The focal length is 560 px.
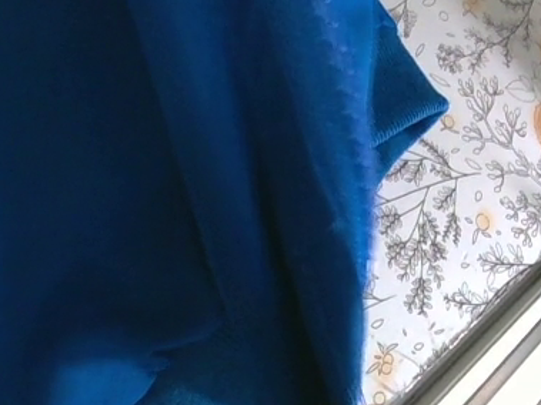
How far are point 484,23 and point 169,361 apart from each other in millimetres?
267

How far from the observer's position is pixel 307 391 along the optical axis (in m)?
0.099

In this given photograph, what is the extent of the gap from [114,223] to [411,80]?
0.130 m

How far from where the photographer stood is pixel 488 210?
27.6 cm

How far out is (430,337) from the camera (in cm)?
23.8

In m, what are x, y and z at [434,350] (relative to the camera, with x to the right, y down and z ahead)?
(0.073, 0.066, 0.238)

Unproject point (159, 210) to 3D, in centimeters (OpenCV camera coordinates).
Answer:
(-2.9, 0.2, 15.3)

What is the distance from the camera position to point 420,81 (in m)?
0.221

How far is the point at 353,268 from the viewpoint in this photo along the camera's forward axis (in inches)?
3.47

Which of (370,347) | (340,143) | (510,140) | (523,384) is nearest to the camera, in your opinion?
(340,143)

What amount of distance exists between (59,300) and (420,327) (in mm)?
153

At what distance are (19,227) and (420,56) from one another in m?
0.212

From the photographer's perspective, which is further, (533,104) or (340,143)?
(533,104)

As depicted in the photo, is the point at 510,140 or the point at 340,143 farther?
the point at 510,140

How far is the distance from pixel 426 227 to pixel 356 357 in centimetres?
17.9

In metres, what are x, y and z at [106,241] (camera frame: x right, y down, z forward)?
(-0.043, 0.011, 0.152)

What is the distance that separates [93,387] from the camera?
0.143m

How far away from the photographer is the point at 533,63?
32.8 cm

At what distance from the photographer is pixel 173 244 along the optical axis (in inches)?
5.99

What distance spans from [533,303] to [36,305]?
233 mm

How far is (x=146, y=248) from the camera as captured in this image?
0.499ft

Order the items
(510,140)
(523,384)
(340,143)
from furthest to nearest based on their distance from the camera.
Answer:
(510,140)
(523,384)
(340,143)

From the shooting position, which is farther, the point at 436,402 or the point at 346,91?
the point at 436,402
